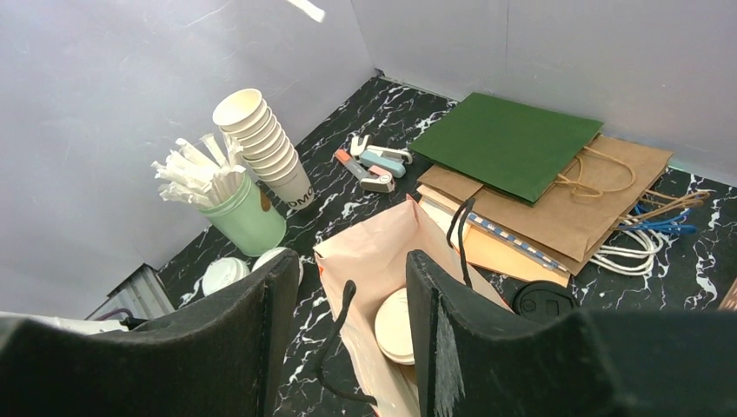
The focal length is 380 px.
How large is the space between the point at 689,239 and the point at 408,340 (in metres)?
0.43

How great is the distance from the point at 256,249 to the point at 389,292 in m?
0.35

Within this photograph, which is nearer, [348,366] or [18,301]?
[348,366]

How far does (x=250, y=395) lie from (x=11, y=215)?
771 mm

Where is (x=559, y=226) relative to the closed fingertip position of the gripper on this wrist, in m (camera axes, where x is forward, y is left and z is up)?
(0.381, -0.277, -0.002)

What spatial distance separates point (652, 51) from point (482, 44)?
279 mm

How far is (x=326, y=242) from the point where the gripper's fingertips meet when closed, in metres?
0.22

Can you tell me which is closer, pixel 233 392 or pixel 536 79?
pixel 233 392

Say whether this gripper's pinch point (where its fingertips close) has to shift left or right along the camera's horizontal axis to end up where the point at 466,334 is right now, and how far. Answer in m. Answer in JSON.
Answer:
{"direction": "right", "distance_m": 0.025}

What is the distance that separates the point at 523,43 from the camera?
647mm

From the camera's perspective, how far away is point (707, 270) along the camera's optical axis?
491mm

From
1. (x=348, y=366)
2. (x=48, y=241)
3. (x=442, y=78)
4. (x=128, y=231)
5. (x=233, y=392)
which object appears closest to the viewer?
(x=233, y=392)

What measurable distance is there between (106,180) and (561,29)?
0.82m

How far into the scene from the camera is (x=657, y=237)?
0.53 m

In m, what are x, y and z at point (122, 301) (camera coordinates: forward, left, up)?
(0.776, 0.514, -0.184)

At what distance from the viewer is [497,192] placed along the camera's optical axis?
2.009ft

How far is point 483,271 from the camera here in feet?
1.91

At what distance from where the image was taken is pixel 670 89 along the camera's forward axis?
53.2 cm

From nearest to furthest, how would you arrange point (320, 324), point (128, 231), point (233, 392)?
point (233, 392) < point (320, 324) < point (128, 231)

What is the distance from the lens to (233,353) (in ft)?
0.25

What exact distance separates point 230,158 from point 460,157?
0.39 metres

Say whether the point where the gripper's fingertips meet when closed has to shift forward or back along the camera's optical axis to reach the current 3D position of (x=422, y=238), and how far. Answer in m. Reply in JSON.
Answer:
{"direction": "forward", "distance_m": 0.255}

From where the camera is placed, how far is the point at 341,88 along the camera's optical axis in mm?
969

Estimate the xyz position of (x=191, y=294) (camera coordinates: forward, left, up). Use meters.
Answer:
(0.732, 0.347, -0.160)

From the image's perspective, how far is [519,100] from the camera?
2.410 ft

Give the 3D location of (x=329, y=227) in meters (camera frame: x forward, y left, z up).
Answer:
(0.726, 0.076, -0.028)

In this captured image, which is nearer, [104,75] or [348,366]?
[348,366]
